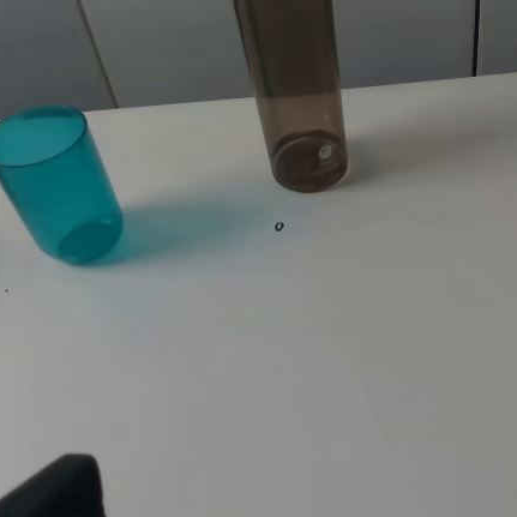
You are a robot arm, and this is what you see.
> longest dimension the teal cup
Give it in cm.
9.2 centimetres
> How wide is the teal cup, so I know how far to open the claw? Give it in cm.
5.3 centimetres
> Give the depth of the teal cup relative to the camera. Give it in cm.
40.1 centimetres
